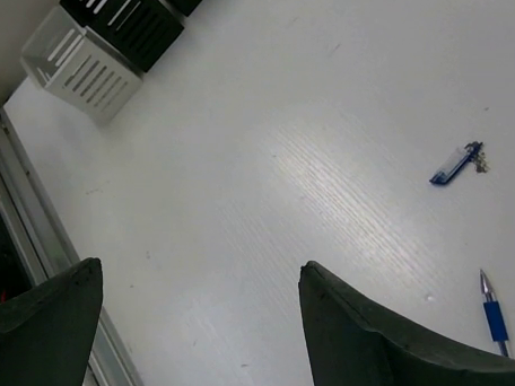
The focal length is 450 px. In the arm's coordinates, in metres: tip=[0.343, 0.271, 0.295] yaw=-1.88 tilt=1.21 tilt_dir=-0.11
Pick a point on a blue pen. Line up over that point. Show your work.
Blue pen: pixel (496, 323)
Going straight down, the gripper lands at: (359, 316)
Error right in the image ≈ 0.100 m
Error up in the image ≈ -0.008 m
Image right, in the arm's axes = (cos(yaw), sin(yaw)) = (cos(-1.88), sin(-1.88)) = (-0.304, -0.953)
Image up, in the arm's axes = (-sin(yaw), cos(yaw)) = (0.953, -0.304)
Move = error right * image right + error up * image up = 0.100 * (-0.304, -0.953) + (-0.008) * (0.953, -0.304) = (-0.038, -0.093) m
Goal = tip + move = (0.343, 0.271) + (-0.038, -0.093) = (0.305, 0.178) m
Length of the move = sqrt((-0.038)^2 + (-0.093)^2) = 0.100 m
Lined up already (within 0.02 m)? 0.100 >= 0.02, so no
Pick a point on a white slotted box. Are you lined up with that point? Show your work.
White slotted box: pixel (69, 75)
Going straight down, the gripper lands at: (359, 316)
Error right in the image ≈ -0.274 m
Error up in the image ≈ 0.265 m
Image right, in the arm's axes = (cos(yaw), sin(yaw)) = (cos(-1.88), sin(-1.88)) = (-0.304, -0.953)
Image up, in the arm's axes = (-sin(yaw), cos(yaw)) = (0.953, -0.304)
Move = error right * image right + error up * image up = -0.274 * (-0.304, -0.953) + 0.265 * (0.953, -0.304) = (0.336, 0.181) m
Goal = tip + move = (0.343, 0.271) + (0.336, 0.181) = (0.679, 0.452) m
Length of the move = sqrt(0.336^2 + 0.181^2) = 0.382 m
Lined up (within 0.02 m)? 0.382 >= 0.02, so no
